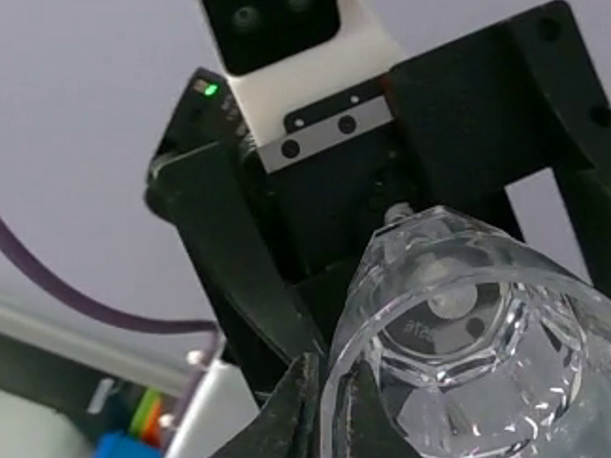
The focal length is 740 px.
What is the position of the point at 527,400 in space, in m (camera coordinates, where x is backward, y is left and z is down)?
(-0.177, -0.055, 0.042)

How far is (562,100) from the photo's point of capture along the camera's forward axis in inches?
8.49

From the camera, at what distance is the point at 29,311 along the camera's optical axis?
33.14 inches

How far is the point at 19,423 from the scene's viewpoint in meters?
3.276

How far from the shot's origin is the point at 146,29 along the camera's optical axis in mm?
681

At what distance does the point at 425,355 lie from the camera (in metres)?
0.190

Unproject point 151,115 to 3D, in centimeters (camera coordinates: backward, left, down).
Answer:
(-71.8, 14.3, -10.5)

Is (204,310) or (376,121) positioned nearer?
(376,121)

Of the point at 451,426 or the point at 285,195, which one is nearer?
the point at 451,426

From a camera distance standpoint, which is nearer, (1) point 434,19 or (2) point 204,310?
(1) point 434,19

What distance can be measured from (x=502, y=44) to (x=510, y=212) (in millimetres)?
56

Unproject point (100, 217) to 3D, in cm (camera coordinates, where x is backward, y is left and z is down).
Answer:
(-77.8, 20.8, -1.0)

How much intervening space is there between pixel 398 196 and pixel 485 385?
3.19 inches

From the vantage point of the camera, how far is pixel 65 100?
72.6 centimetres

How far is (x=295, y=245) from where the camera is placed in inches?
9.66

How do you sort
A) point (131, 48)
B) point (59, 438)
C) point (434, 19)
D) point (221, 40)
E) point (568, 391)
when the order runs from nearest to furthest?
point (568, 391), point (221, 40), point (434, 19), point (131, 48), point (59, 438)

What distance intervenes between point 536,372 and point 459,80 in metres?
0.100

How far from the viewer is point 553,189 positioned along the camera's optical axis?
70.4cm

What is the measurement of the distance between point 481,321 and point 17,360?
865 mm

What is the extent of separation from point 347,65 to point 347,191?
41mm

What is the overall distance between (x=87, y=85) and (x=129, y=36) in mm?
66

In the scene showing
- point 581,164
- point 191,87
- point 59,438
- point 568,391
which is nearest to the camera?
point 568,391

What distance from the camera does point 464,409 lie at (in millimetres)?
184
